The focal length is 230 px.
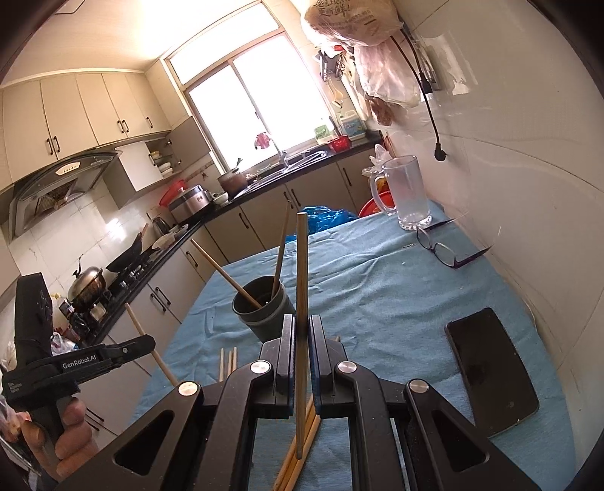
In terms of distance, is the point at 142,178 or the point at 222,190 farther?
the point at 222,190

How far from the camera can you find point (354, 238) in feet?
1.803

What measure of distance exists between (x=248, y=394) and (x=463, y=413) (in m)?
0.235

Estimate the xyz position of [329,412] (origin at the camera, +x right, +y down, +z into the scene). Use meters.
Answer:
(0.011, 0.051, 0.065)

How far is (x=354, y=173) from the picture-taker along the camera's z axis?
54.48 inches

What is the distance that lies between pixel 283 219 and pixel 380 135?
2.890ft

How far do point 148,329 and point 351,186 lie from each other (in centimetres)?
147.6

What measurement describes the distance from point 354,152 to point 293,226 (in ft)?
2.185

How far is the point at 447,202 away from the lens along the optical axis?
2.187 feet

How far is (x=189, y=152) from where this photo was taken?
1.897m

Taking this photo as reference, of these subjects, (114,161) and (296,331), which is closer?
(296,331)

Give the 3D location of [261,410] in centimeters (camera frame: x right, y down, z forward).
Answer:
(-1.2, 4.9, 6.4)

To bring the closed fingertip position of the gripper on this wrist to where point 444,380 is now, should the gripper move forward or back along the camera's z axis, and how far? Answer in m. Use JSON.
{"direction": "forward", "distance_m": 0.067}

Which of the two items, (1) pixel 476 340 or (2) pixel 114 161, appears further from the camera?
(2) pixel 114 161

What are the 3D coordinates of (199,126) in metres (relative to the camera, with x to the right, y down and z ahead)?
(-0.946, -1.292, 1.809)

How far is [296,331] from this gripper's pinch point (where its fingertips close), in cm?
1.4

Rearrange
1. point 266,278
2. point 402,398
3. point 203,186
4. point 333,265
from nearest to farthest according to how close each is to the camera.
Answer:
point 402,398
point 266,278
point 333,265
point 203,186

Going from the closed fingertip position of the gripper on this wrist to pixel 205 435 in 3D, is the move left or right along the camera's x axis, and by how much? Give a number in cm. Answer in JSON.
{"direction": "left", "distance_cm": 3.1}

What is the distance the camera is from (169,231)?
1727mm

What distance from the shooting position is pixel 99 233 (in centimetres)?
125.1

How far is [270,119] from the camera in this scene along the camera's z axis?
179.2cm

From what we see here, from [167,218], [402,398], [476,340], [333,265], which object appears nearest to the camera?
[402,398]

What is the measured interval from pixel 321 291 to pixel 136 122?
2056 millimetres

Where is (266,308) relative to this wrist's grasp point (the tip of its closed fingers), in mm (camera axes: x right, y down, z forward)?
(-42, 26, 174)

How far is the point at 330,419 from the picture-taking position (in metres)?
0.224

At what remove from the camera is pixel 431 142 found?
59.5 cm

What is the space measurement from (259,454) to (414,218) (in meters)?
0.513
